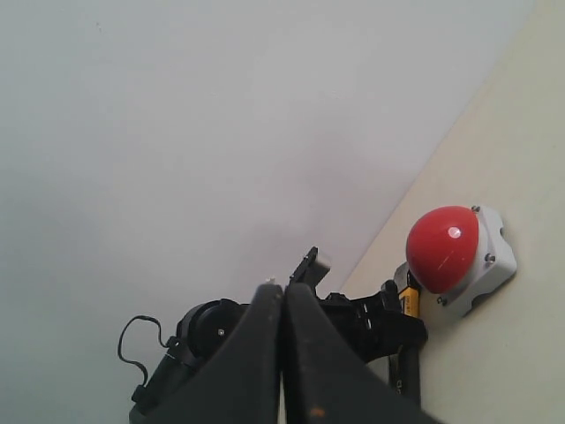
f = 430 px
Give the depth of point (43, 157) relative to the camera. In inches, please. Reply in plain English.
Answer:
Point (43, 157) is at a depth of 26 inches.
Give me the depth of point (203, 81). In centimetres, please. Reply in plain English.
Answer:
In this image, the depth of point (203, 81) is roughly 60 centimetres.
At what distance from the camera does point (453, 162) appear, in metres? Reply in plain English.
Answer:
The estimated depth of point (453, 162) from the camera is 0.59 metres.
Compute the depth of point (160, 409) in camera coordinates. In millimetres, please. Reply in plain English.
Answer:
The estimated depth of point (160, 409) from the camera is 63 millimetres.
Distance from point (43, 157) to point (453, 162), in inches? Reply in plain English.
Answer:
Going straight from point (453, 162) to point (43, 157) covers 23 inches.
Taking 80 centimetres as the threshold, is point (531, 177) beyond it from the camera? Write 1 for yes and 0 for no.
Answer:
0
